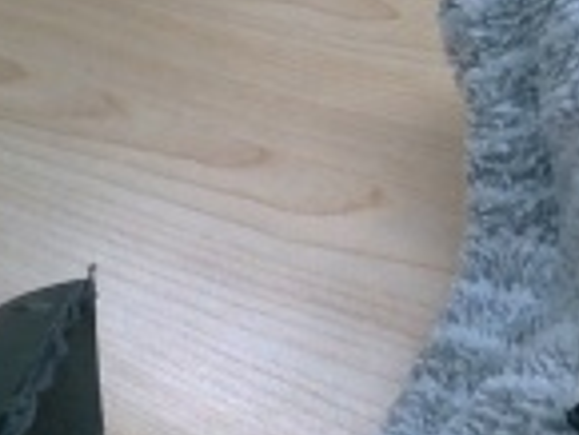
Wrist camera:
In this image, the depth of the spot at (325, 369) is roughly 200 millimetres.
The straight-line distance between the spot at (325, 369) and the spot at (117, 401) is 50 millimetres.
Between the spot at (485, 281) and the spot at (97, 161), the one lying at greater depth is the spot at (97, 161).
Looking at the spot at (37, 409) and the spot at (53, 65), the one further back is the spot at (53, 65).
Measured from the camera, the spot at (117, 401) is 203 millimetres away.
